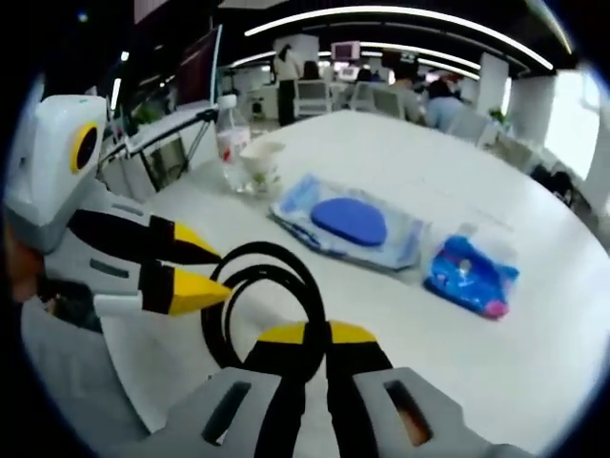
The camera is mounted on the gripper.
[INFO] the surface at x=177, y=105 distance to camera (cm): 51.4
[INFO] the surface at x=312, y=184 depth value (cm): 32.6
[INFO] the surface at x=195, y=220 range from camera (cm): 30.5
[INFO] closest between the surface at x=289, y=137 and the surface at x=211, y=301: surface at x=211, y=301
